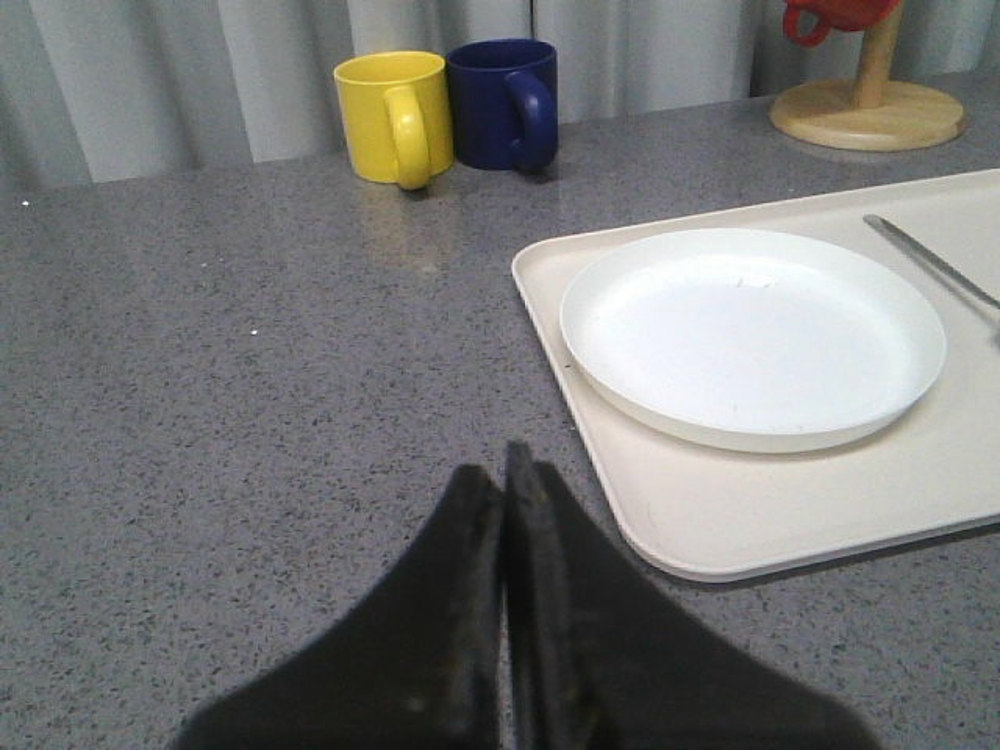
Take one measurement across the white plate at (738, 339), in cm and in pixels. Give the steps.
Actual span ≈ 18.3 cm
Edge pixels: (560, 319), (942, 361)
Apparent span = sqrt((942 - 560)^2 + (361 - 319)^2) = 384 px
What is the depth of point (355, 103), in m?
0.590
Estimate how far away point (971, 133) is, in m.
0.624
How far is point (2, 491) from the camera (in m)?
0.355
